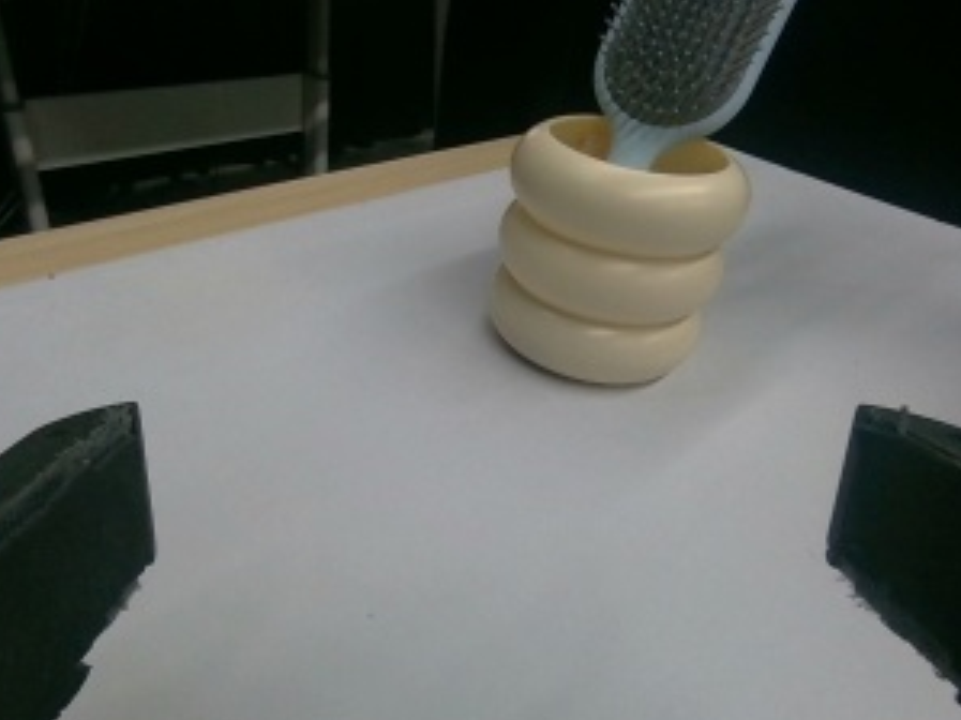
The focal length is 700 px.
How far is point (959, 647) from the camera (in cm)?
7.1
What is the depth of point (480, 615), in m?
0.22
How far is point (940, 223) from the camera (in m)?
0.56
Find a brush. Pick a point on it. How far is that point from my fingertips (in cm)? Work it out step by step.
Where the fingertips would meet: at (487, 428), depth ≈ 11.4 cm
Brush: at (686, 49), depth ≈ 28.5 cm
Ahead = object depth − fingertip depth = 28.5 − 11.4 = 17.1 cm
Right of the fingertips ≈ 9.7 cm
Down from the fingertips ≈ -14.4 cm
Total distance = √(ahead² + right² + down²) = √(17.1² + 9.7² + (-14.4)²) = 24.4 cm
